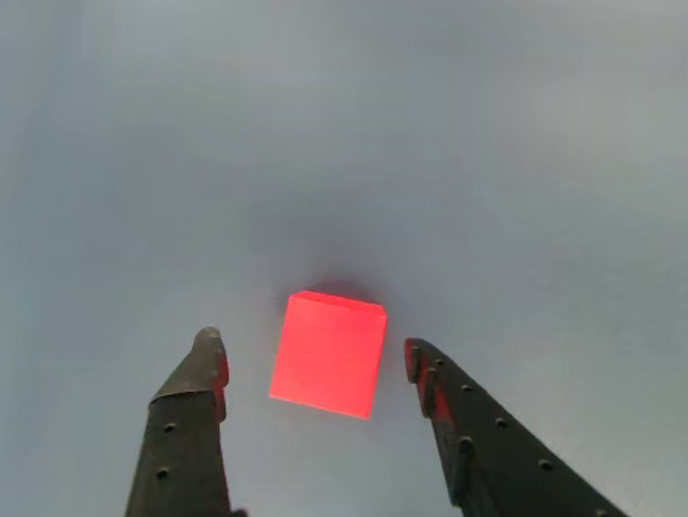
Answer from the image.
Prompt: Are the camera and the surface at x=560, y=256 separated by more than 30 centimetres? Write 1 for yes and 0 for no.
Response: 0

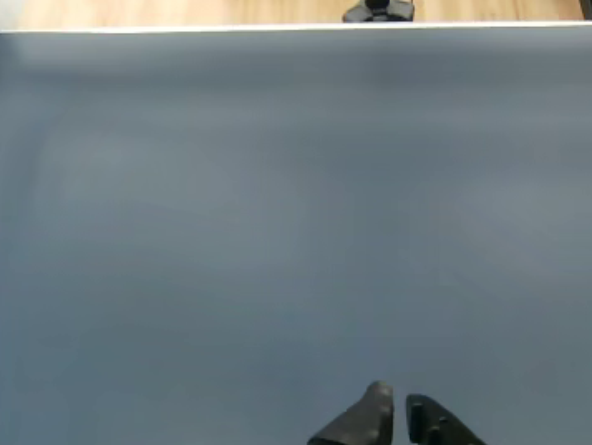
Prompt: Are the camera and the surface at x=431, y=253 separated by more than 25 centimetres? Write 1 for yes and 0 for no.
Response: 0

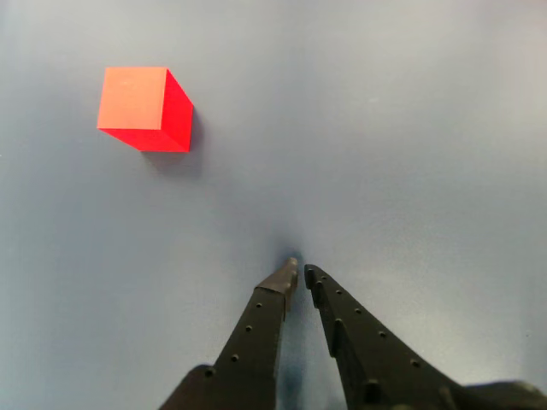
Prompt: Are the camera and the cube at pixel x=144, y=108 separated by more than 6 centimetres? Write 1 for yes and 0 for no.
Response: 1

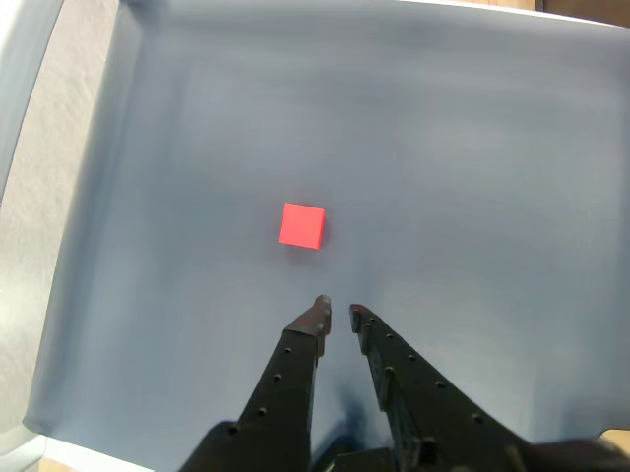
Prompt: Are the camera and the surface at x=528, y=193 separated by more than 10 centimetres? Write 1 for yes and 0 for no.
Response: 1

